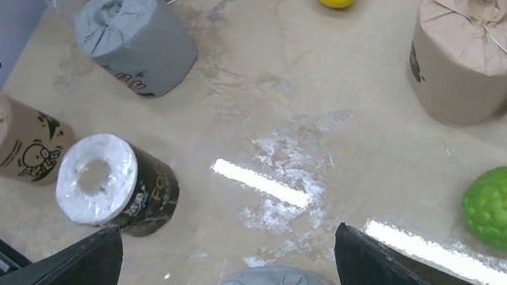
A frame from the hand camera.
lateral gap from the fingertips to the tan roll seen at (2, 137) (centimeters) = left 27.1
the green lime forward offset from fingertips along the gripper's axis (centimeters) = 10.1
the tan roll seen at (2, 137) observed depth (centimeters) = 45.5
fingertip-to-pale grey roll seen at (128, 29) distance (centimeters) = 35.1
